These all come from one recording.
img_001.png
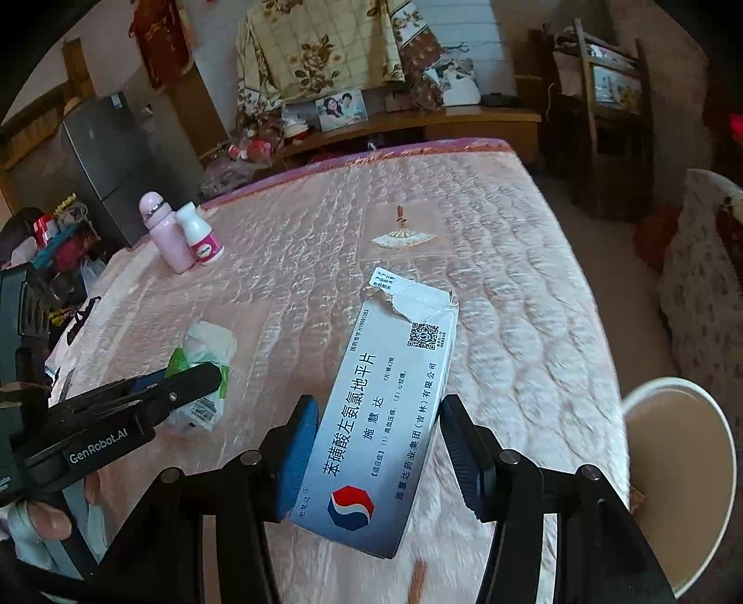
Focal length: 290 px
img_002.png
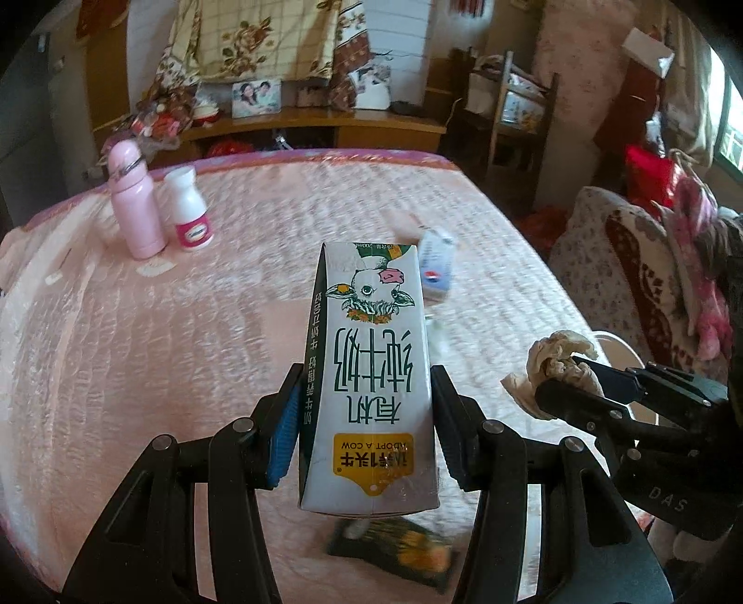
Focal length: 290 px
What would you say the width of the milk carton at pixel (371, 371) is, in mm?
Roughly 44 mm
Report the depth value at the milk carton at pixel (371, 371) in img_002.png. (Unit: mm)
Roughly 100 mm
